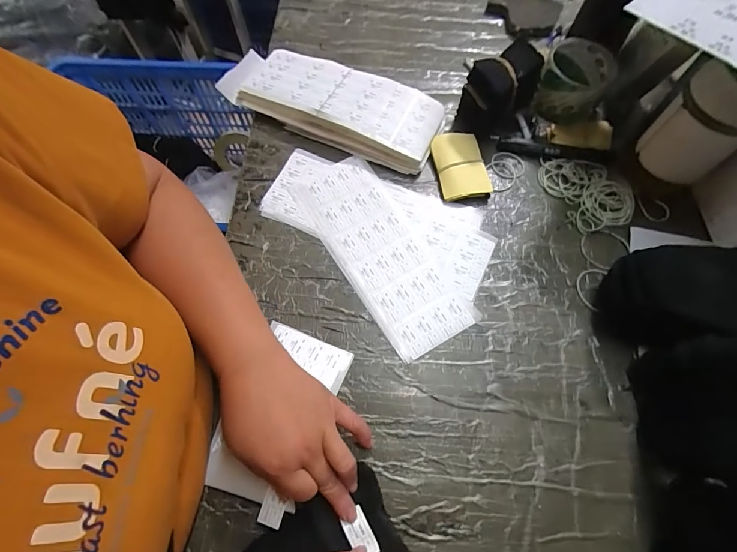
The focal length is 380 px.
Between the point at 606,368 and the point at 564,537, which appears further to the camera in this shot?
the point at 606,368

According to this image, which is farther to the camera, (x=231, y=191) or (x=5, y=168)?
(x=231, y=191)

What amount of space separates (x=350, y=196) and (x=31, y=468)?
14.55 inches

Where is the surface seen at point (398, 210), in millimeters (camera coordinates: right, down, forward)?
(36, -79, 463)

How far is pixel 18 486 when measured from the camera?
0.604 feet

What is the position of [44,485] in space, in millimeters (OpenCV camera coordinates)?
(-163, 106, 192)

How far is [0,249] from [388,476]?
12.93 inches

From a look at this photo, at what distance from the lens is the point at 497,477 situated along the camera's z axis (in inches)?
13.94

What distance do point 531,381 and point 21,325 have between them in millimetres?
403

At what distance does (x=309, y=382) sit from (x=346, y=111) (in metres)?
0.33

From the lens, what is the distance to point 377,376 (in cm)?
39.0

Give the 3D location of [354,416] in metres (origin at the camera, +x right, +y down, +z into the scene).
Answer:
(-0.013, 0.126, 0.339)

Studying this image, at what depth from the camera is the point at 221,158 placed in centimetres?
103.5

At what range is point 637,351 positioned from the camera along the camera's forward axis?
15.60 inches

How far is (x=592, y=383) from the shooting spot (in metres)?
0.39

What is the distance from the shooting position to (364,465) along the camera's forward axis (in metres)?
0.35

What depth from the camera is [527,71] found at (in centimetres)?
44.5

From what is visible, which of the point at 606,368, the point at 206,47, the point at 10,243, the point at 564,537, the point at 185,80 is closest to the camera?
the point at 10,243

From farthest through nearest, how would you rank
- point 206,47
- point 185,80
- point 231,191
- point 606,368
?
point 206,47
point 231,191
point 185,80
point 606,368

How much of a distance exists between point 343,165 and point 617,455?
1.416 ft

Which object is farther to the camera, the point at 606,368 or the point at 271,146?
the point at 271,146

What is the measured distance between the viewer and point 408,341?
1.322ft

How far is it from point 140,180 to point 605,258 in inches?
19.20
